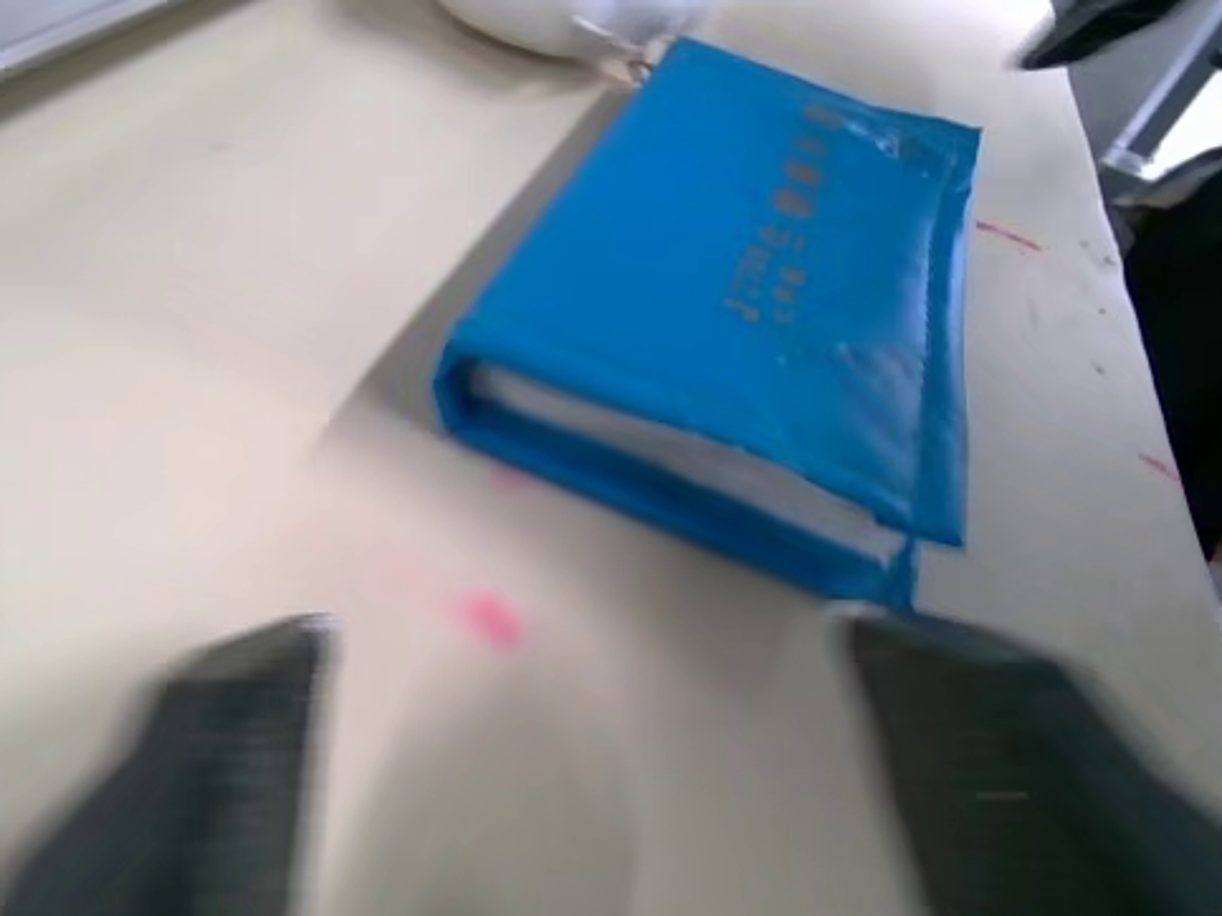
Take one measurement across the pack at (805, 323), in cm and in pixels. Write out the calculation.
Actual span ≈ 8.0 cm
Opposite edges: (544, 213), (963, 390)
Span in pixels = √((963 - 544)² + (390 - 213)²) = 455 px
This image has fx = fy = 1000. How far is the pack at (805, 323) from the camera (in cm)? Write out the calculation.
Distance = focal length · actual span / span in pixels = 1000 · 8.0 / 455 = 17.6 cm
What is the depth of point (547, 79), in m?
0.26
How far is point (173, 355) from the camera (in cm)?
15.5
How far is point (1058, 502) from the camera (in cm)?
18.8
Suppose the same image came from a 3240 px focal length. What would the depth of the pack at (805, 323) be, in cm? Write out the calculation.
Distance = focal length · actual span / span in pixels = 3240 · 8.0 / 455 = 57.0 cm
